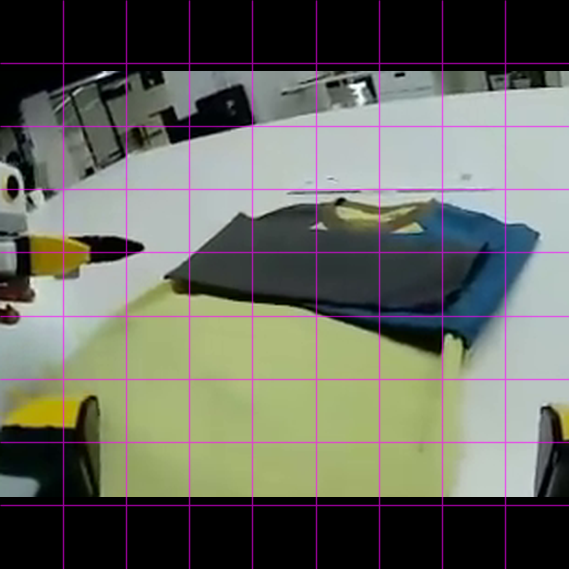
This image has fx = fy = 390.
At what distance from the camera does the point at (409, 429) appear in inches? 7.4
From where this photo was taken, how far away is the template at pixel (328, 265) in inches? 13.4
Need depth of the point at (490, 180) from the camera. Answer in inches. 15.3
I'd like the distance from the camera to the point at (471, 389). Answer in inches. 7.6
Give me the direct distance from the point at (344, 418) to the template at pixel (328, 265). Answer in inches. 6.4
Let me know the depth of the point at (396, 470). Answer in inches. 6.7
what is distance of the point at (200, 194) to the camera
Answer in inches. 28.0
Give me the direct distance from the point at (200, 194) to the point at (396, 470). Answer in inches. 25.0
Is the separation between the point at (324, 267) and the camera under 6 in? no
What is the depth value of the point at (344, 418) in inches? 8.2
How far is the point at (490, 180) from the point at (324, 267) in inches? 9.0
